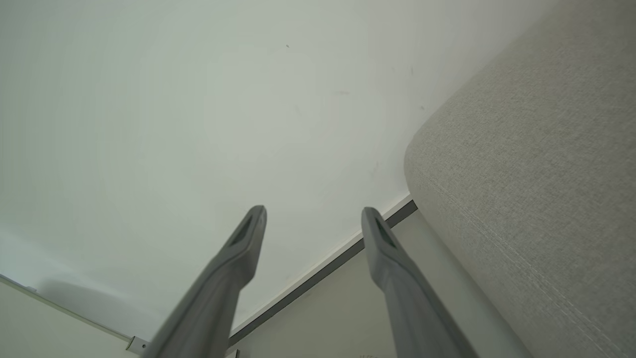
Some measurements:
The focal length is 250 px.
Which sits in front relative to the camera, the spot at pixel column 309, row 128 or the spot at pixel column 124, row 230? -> The spot at pixel column 309, row 128 is closer.
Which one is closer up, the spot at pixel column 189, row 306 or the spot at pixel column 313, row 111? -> It's the spot at pixel column 189, row 306.
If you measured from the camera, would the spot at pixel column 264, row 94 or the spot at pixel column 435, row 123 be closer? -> It's the spot at pixel column 435, row 123.
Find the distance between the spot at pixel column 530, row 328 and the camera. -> It's roughly 0.199 m from the lens.
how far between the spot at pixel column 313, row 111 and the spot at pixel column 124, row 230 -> The distance is about 0.704 m.
